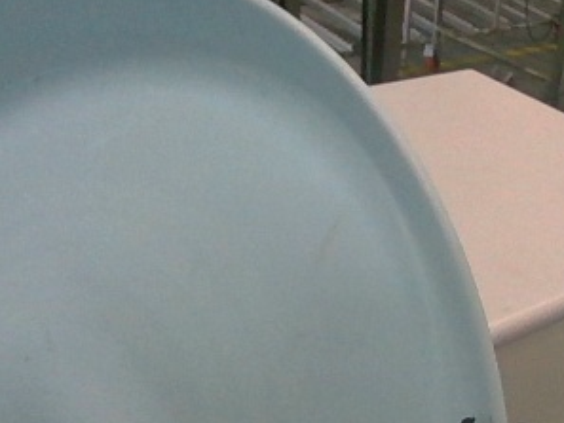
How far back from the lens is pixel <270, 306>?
approx. 12.5 centimetres

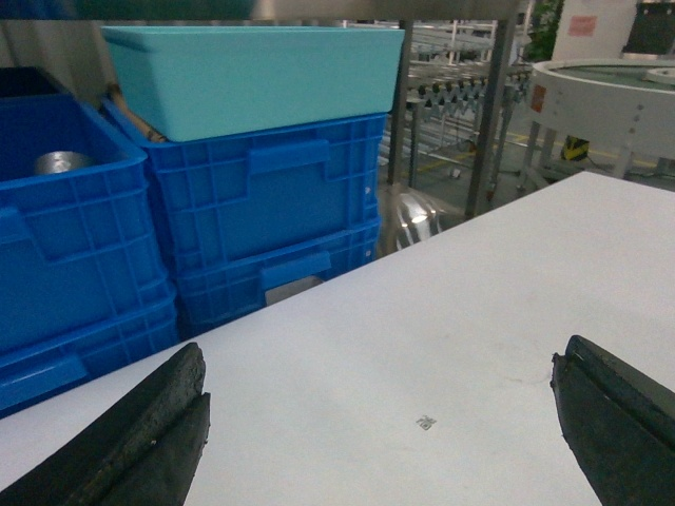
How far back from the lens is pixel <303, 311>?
approx. 53.7 centimetres

